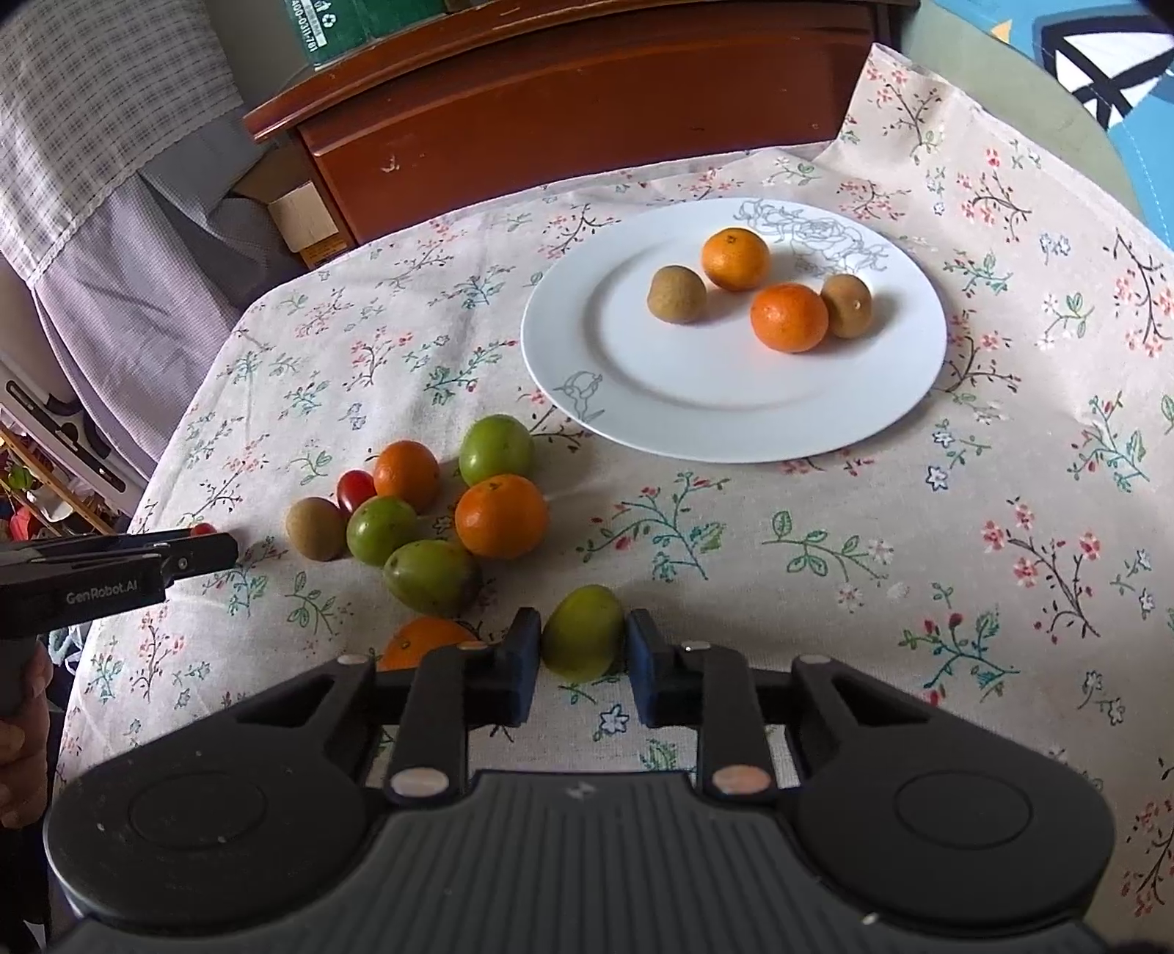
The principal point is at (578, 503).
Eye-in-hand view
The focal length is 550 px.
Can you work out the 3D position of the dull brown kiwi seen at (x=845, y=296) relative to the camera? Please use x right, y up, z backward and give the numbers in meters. (0.114, 0.085, -0.204)
